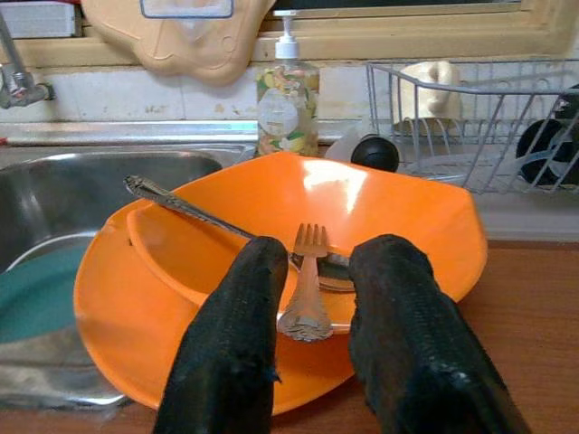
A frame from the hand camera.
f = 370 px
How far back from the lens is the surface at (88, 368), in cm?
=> I'd say 19.2 centimeters.
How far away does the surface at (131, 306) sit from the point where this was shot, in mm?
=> 225 millimeters.
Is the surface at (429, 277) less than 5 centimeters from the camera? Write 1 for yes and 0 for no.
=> 0
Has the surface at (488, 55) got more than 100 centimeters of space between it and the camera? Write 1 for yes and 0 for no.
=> 0
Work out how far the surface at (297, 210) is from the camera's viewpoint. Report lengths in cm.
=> Estimated at 29.3 centimeters.
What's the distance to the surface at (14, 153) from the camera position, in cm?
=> Approximately 58.5 centimeters.
